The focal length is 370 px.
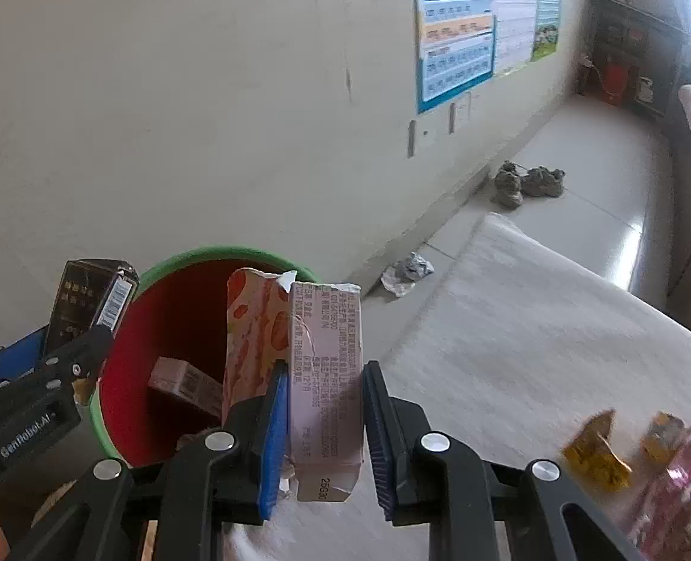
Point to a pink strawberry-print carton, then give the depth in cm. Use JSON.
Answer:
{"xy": [324, 358], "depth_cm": 11.4}

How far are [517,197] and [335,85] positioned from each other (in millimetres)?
799

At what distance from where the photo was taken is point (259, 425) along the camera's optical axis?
0.274ft

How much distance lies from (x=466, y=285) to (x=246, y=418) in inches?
11.46

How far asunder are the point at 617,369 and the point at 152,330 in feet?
1.540

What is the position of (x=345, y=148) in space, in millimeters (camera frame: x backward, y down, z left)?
(-599, -225, -2)

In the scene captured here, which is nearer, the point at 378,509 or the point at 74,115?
the point at 378,509

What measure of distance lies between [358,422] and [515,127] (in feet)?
4.622

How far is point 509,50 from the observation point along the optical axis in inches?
34.52

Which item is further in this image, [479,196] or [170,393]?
[479,196]

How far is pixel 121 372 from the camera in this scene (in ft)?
1.025

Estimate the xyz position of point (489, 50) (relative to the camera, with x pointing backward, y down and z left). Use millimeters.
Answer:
(-792, -613, -393)

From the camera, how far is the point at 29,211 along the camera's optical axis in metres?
0.273

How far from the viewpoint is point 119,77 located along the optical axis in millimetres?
280

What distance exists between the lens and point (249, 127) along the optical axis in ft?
1.441

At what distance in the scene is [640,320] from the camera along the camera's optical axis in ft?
0.959

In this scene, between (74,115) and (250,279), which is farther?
(74,115)

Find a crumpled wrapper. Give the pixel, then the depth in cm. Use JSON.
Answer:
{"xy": [408, 272], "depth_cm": 92.0}

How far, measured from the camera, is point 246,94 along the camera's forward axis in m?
0.407

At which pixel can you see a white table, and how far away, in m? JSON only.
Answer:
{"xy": [534, 346], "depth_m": 0.292}
